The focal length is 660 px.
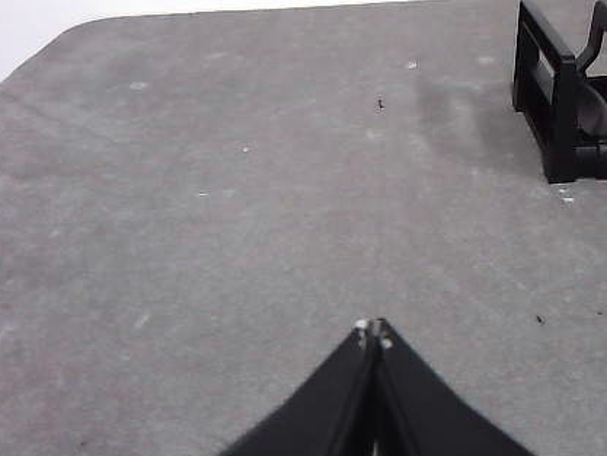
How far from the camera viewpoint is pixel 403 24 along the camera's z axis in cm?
67.4

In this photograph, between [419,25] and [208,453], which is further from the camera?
[419,25]

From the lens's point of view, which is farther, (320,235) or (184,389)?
(320,235)

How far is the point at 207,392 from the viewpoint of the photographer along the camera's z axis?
286 mm

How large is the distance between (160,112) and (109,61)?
0.507ft

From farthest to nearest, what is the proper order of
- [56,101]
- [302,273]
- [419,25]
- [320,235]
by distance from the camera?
[419,25], [56,101], [320,235], [302,273]

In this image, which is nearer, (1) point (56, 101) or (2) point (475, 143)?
(2) point (475, 143)

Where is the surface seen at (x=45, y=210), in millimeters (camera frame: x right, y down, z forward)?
(-158, -11, 430)

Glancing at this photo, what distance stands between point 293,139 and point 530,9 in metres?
0.187

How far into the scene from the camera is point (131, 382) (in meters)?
0.297

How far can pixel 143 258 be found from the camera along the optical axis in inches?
14.66

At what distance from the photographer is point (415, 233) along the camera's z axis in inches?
14.23

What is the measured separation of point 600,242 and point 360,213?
13.4 cm

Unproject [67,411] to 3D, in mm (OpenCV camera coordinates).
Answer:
(-96, 76, 289)

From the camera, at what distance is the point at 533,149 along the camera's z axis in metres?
0.424

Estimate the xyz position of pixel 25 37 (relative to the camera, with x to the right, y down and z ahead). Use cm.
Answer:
(-31.9, -22.1, 80.1)

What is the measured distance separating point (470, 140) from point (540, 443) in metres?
0.248

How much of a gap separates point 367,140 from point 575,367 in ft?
0.779

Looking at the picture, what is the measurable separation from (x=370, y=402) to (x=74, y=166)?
0.405m

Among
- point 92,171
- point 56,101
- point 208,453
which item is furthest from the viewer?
point 56,101

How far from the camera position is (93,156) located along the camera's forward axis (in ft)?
1.592

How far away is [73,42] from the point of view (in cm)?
72.0

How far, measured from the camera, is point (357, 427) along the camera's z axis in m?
0.103
